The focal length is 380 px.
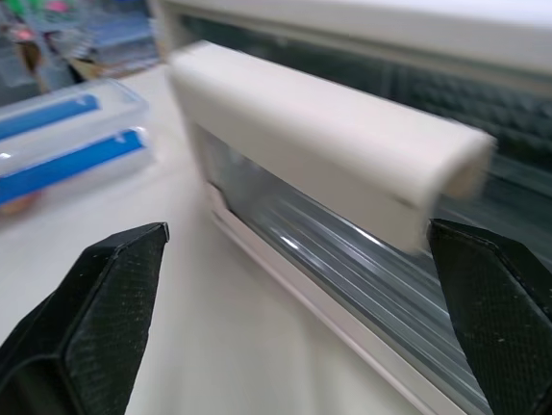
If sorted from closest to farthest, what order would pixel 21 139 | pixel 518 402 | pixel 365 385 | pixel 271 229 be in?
pixel 518 402, pixel 365 385, pixel 271 229, pixel 21 139

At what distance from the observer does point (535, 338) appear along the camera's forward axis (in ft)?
0.20

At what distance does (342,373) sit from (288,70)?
0.537ft

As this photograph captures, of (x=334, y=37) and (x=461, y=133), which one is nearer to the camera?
(x=461, y=133)

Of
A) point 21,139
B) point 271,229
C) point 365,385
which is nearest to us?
point 365,385

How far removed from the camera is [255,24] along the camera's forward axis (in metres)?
0.15

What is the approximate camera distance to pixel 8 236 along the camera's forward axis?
36.3 cm

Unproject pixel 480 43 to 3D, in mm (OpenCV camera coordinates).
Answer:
(47, -37, 85)

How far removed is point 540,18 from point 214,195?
0.723 feet

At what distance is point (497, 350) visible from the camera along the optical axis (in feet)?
0.23

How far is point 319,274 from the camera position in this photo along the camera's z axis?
0.23 meters

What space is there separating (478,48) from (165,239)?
0.09 m

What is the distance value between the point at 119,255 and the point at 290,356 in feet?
0.57

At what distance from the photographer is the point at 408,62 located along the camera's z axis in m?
0.11

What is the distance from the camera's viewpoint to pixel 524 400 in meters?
0.06

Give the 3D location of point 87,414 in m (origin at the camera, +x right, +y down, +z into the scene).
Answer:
(-0.030, 0.033, 0.061)

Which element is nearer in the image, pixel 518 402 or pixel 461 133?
pixel 518 402

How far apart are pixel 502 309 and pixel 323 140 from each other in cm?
5.7

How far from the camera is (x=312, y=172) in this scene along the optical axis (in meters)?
0.11

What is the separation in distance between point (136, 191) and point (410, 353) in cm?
32.0

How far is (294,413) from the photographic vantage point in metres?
0.20

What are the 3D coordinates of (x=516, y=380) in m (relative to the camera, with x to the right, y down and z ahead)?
(0.042, 0.030, 0.064)

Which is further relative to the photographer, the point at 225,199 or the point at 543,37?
the point at 225,199
